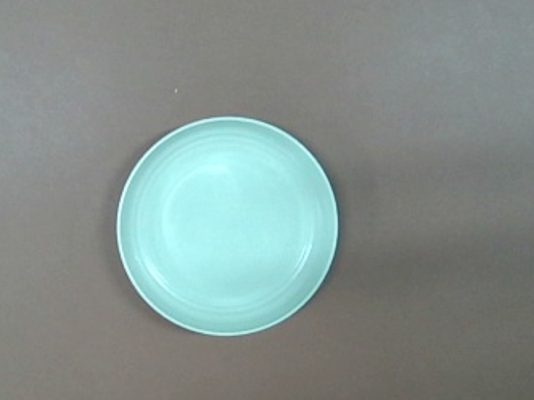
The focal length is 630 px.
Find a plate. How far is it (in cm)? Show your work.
Pixel: (227, 208)
Edge pixels: (118, 226), (336, 226)
Span in the image = 336 - 118 = 218 px
Real span ≈ 18.5 cm
Distance = focal length * real span / span in the image = 630 * 18.5 / 218 = 53.5 cm
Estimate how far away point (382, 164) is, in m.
0.532
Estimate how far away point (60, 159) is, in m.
0.541
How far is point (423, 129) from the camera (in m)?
0.525
